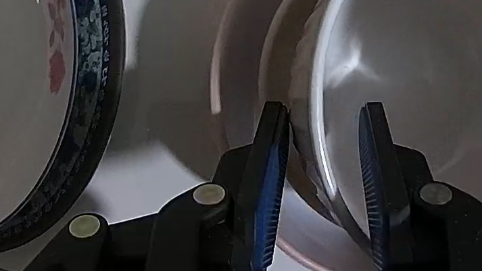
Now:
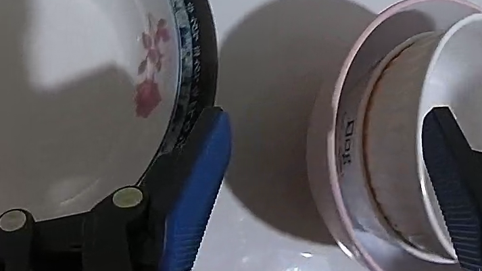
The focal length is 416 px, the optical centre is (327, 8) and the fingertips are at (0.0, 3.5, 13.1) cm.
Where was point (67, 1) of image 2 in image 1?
out of view
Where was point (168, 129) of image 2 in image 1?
[67, 102]
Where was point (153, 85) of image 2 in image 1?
[60, 56]
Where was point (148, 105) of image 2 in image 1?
[57, 78]
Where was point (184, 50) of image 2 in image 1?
[93, 12]
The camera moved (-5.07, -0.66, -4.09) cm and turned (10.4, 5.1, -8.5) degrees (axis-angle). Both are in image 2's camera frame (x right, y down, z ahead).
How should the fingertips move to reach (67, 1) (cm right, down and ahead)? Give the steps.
Match in image 1: out of view, so can't triangulate
Estimated depth ≈ 18.4 cm
Right of the camera ≈ -13.4 cm
Down from the camera ≈ -0.4 cm
Offset = (right, down, depth) - fingertips = (-13.4, -0.4, 18.4) - (0.0, 3.5, 13.1) = (-13.4, -3.9, 5.3) cm
Would closing now pinch that exact spot? no
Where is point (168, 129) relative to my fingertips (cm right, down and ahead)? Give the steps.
Match in image 1: (67, 102)
Lens distortion: too large to triangulate
Estimated depth ≈ 16.1 cm
Right of the camera ≈ -6.7 cm
Down from the camera ≈ 5.1 cm
Offset = (right, down, depth) - fingertips = (-6.7, 5.1, 16.1) - (0.0, 3.5, 13.1) = (-6.7, 1.6, 3.0) cm
Would closing now pinch that exact spot? no
